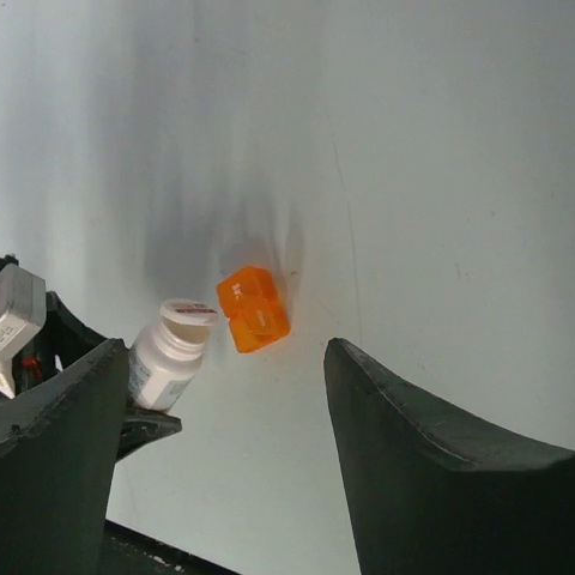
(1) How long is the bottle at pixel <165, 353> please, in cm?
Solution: 8 centimetres
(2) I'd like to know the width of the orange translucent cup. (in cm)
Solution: 4 centimetres
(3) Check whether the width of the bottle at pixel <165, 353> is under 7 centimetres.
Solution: yes
